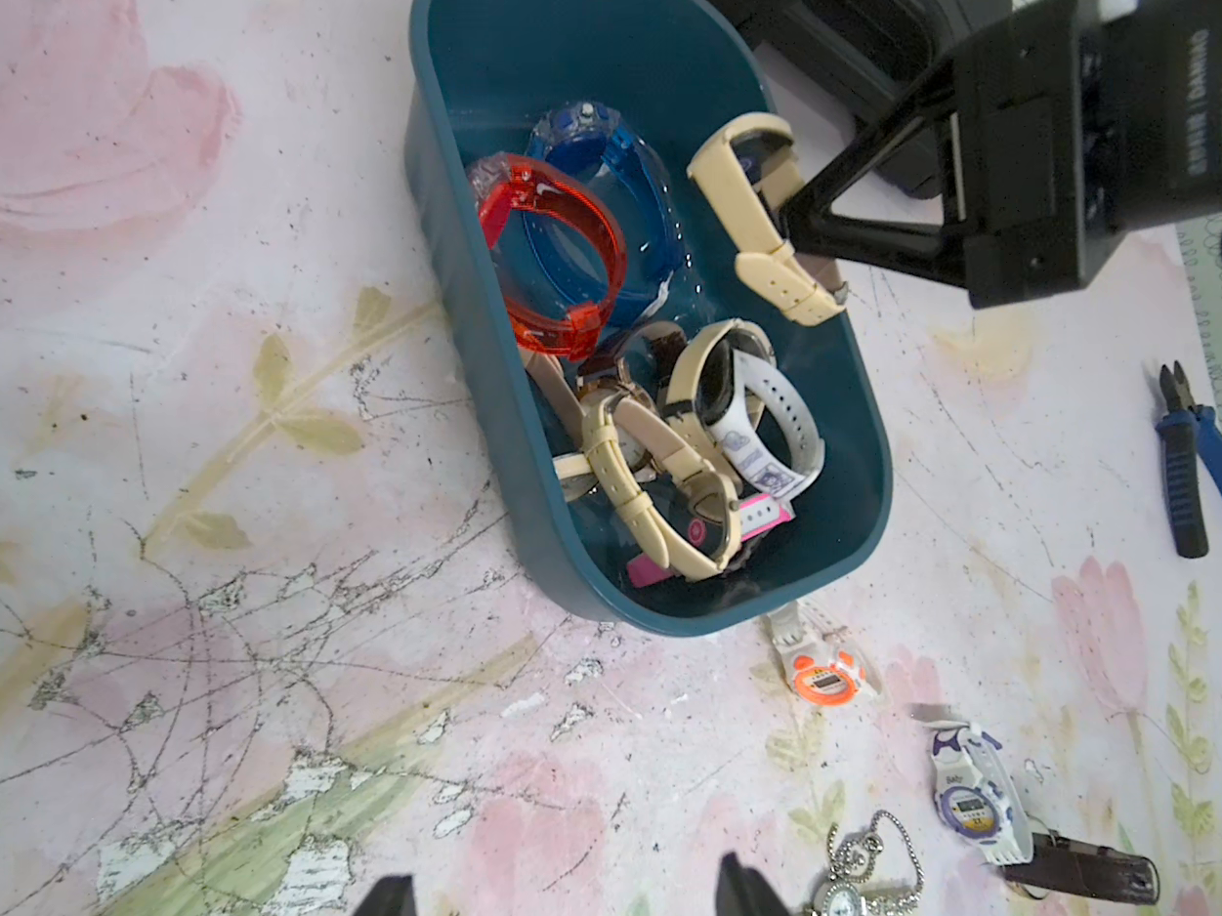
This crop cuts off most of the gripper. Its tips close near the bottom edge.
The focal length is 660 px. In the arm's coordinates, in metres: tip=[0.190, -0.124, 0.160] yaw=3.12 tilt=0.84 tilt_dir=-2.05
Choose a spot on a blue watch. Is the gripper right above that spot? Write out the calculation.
Blue watch: pixel (585, 142)
Going straight down, the gripper lands at: (376, 805)
Offset right in the image ≈ 0.065 m
Offset up in the image ≈ 0.254 m
Image right, in the arm's axes = (cos(yaw), sin(yaw)) = (cos(3.12), sin(3.12)) = (-1.000, 0.022)
Image up, in the arm's axes = (-sin(yaw), cos(yaw)) = (-0.022, -1.000)
Move = offset right × image right + offset up × image up = 0.065 × (-1.000, 0.022) + 0.254 × (-0.022, -1.000) = (-0.071, -0.253) m
Goal = tip + move = (0.190, -0.124) + (-0.071, -0.253) = (0.119, -0.377) m
Length of the move = √((-0.071)² + (-0.253)²) = 0.263 m
Lined up (within 0.02 m)? 0.263 ≥ 0.02, so no
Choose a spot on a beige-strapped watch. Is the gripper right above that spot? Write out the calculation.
Beige-strapped watch: pixel (800, 279)
Going straight down, the gripper lands at: (376, 805)
Offset right in the image ≈ 0.123 m
Offset up in the image ≈ 0.173 m
Image right, in the arm's axes = (cos(yaw), sin(yaw)) = (cos(3.12), sin(3.12)) = (-1.000, 0.022)
Image up, in the arm's axes = (-sin(yaw), cos(yaw)) = (-0.022, -1.000)
Move = offset right × image right + offset up × image up = 0.123 × (-1.000, 0.022) + 0.173 × (-0.022, -1.000) = (-0.127, -0.170) m
Goal = tip + move = (0.190, -0.124) + (-0.127, -0.170) = (0.063, -0.294) m
Length of the move = √((-0.127)² + (-0.170)²) = 0.212 m
Lined up (within 0.02 m)? 0.212 ≥ 0.02, so no
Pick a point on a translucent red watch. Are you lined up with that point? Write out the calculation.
Translucent red watch: pixel (514, 182)
Going straight down, the gripper lands at: (376, 805)
Offset right in the image ≈ 0.031 m
Offset up in the image ≈ 0.219 m
Image right, in the arm's axes = (cos(yaw), sin(yaw)) = (cos(3.12), sin(3.12)) = (-1.000, 0.022)
Image up, in the arm's axes = (-sin(yaw), cos(yaw)) = (-0.022, -1.000)
Move = offset right × image right + offset up × image up = 0.031 × (-1.000, 0.022) + 0.219 × (-0.022, -1.000) = (-0.036, -0.218) m
Goal = tip + move = (0.190, -0.124) + (-0.036, -0.218) = (0.154, -0.342) m
Length of the move = √((-0.036)² + (-0.218)²) = 0.221 m
Lined up (within 0.02 m)? 0.221 ≥ 0.02, so no
